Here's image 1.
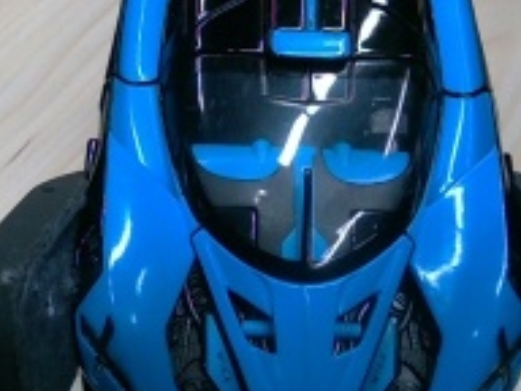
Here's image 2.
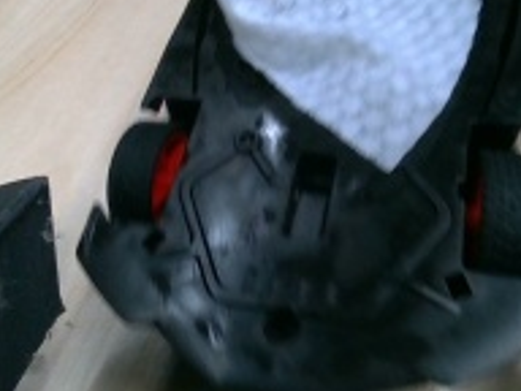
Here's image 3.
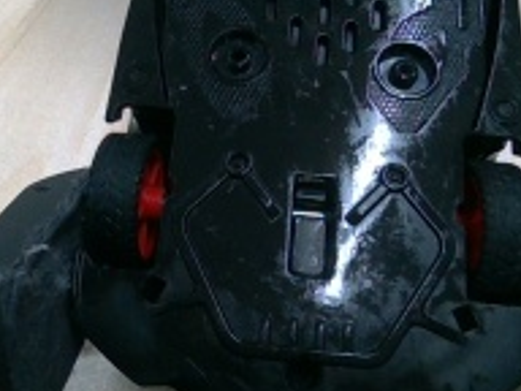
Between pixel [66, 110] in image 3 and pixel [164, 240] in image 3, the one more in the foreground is pixel [164, 240] in image 3.
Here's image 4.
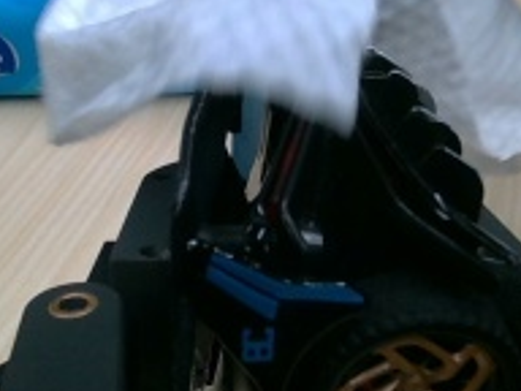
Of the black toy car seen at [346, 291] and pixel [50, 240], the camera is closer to the black toy car seen at [346, 291].
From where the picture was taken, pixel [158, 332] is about 3.0 inches away.
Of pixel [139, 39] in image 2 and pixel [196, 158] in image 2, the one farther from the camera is pixel [139, 39] in image 2.
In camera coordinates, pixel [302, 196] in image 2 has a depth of 3.6 inches.
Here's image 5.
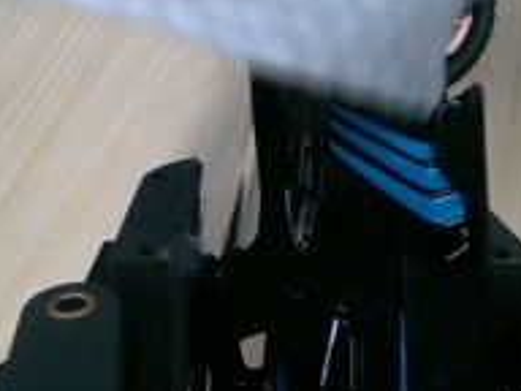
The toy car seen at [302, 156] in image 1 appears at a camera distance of 3.0 inches.
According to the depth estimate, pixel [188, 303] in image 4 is 3.0 inches from the camera.
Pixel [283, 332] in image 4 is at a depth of 2.8 inches.
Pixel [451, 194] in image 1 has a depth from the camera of 2.9 inches.
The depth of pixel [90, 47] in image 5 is 9.1 inches.
